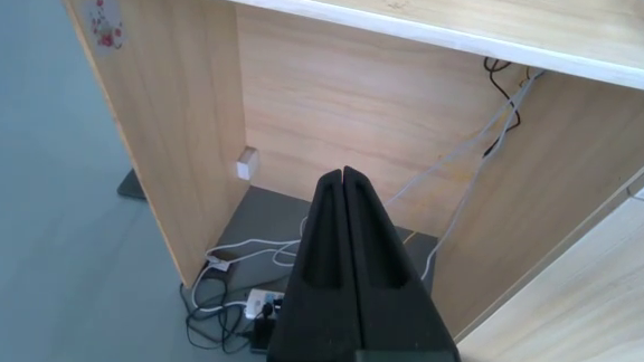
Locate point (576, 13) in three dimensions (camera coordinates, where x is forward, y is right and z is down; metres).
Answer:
(0.402, 0.269, -0.176)

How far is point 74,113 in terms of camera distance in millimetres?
1507

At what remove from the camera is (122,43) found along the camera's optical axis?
0.570 metres

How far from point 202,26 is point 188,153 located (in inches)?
11.11

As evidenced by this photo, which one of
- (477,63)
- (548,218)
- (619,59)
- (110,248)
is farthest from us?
(110,248)

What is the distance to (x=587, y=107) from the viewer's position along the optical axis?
23.42 inches

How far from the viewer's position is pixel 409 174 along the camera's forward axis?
1.154m

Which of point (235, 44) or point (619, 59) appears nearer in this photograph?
point (619, 59)

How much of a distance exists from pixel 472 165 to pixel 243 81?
699 millimetres

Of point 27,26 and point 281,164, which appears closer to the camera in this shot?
point 281,164

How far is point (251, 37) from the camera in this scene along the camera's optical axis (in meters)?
0.968

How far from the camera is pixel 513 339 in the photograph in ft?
2.477

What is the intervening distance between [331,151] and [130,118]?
64.4cm

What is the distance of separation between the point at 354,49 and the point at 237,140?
456 millimetres

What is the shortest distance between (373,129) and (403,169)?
170 mm

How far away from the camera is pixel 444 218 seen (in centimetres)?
124.6

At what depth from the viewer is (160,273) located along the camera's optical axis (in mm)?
1131

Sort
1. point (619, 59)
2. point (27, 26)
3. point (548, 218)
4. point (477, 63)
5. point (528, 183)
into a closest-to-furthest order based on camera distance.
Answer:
point (619, 59) < point (548, 218) < point (528, 183) < point (477, 63) < point (27, 26)

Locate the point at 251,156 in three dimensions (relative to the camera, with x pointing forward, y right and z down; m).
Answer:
(1.219, -0.231, -0.078)

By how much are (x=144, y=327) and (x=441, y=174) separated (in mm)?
967

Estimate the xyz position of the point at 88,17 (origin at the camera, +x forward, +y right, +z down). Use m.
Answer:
(0.495, -0.308, -0.217)

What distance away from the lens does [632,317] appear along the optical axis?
0.594 m

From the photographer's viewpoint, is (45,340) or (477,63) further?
(45,340)
